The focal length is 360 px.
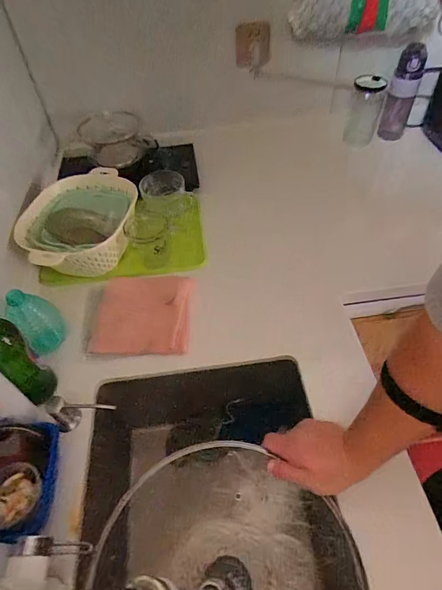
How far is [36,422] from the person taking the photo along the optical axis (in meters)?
0.521

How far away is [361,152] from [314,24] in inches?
15.71

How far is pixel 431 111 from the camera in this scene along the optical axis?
109.9 cm

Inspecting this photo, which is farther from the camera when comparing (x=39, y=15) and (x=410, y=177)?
(x=410, y=177)

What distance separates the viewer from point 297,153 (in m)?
1.184

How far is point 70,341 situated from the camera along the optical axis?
647 millimetres

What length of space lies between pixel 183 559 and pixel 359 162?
1.207m

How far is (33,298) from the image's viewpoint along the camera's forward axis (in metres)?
0.613

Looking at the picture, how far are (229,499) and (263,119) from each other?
3.054ft

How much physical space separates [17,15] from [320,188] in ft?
3.318

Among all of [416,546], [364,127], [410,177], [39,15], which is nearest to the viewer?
[416,546]

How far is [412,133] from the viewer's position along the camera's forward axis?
3.735ft

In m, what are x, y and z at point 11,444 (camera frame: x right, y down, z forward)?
(-0.288, 0.205, 0.497)

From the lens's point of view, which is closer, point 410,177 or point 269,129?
point 269,129

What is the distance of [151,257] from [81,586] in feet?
1.822

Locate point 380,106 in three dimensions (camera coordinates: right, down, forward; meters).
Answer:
(0.464, -0.547, 1.051)

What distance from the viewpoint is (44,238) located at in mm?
732

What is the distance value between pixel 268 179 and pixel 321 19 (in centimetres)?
46.0

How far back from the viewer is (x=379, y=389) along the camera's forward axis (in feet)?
1.507

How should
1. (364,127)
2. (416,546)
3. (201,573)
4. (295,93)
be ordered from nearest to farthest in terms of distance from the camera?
(201,573) → (416,546) → (295,93) → (364,127)

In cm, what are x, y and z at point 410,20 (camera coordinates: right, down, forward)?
(46.4, -67.1, 88.7)

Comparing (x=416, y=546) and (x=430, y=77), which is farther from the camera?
(x=430, y=77)

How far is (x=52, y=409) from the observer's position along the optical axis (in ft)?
1.764
